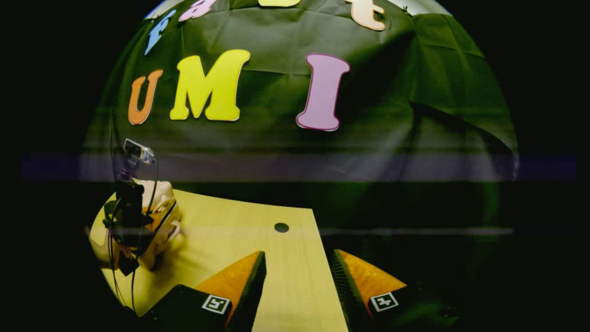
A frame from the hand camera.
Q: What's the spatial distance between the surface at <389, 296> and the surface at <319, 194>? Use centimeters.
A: 78.6 centimeters.
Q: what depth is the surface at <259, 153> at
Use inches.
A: 29.3 inches.
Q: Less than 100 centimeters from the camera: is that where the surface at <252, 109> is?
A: Yes.
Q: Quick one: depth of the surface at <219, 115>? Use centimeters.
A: 67.2 centimeters.
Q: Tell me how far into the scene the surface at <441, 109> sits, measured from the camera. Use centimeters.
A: 70.4 centimeters.
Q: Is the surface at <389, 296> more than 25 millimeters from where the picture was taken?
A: Yes.
